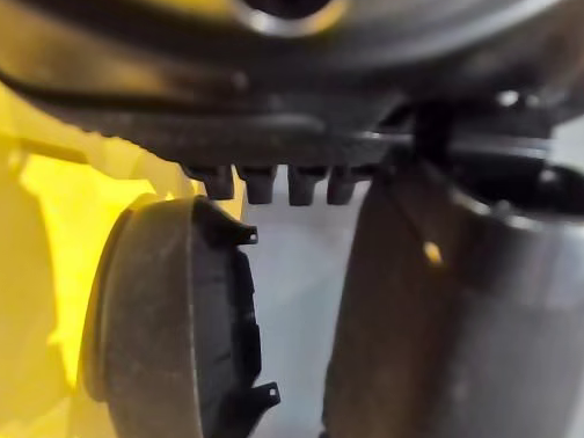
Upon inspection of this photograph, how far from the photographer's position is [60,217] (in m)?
0.112

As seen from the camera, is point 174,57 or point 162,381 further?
point 162,381

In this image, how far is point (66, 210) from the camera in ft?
0.377

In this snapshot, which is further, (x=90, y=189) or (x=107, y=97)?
(x=90, y=189)

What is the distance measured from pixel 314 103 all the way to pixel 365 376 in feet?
0.158

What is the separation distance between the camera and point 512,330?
43mm

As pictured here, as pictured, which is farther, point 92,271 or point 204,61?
point 92,271

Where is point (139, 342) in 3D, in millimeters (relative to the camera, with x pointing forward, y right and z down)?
(120, -54, 44)

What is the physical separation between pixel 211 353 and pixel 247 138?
0.181m

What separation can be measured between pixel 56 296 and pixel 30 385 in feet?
0.088

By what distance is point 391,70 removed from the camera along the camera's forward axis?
1.83 inches

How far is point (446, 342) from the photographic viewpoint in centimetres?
4.7

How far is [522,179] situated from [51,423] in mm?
145

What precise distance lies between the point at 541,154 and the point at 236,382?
21.8 cm

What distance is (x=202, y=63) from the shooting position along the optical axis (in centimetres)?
4.6

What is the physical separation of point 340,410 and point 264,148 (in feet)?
0.184

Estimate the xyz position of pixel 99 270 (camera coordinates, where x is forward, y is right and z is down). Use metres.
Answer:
(0.133, -0.075, 0.020)

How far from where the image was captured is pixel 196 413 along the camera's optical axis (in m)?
0.120

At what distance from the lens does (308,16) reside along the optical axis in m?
0.045

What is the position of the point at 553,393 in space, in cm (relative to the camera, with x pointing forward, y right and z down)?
(4.5, 3.4, 2.3)

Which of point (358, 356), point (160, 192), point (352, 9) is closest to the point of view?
point (352, 9)

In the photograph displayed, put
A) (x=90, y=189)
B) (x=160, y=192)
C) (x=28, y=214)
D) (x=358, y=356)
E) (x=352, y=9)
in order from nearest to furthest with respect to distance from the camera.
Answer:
(x=352, y=9) < (x=358, y=356) < (x=28, y=214) < (x=90, y=189) < (x=160, y=192)

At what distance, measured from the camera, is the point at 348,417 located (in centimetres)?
6.7
